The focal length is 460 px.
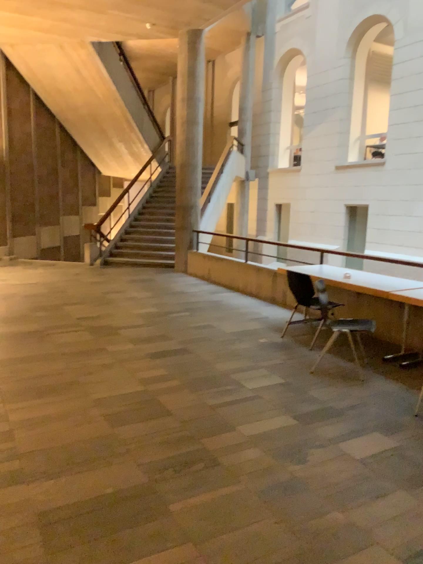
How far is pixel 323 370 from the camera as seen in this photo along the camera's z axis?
4.33 m

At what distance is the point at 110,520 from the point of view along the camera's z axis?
225 centimetres

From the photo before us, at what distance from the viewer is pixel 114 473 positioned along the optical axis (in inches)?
104

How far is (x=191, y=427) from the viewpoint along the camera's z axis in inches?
126

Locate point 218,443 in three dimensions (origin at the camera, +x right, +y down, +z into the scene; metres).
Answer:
(0.04, 1.05, 2.99)

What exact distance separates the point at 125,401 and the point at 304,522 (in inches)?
68.0

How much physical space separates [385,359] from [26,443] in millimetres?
3407

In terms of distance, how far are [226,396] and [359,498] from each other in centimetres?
142

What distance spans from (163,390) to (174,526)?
5.30 feet

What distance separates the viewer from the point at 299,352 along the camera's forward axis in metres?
4.82

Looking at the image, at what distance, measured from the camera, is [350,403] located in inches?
144

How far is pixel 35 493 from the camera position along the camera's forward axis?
2.43 meters

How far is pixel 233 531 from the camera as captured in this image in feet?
7.22

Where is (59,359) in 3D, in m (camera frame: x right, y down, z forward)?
(-1.45, 0.75, 4.38)

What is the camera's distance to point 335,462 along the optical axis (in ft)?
9.18

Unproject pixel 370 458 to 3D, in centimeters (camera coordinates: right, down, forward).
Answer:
(97, 110, 285)
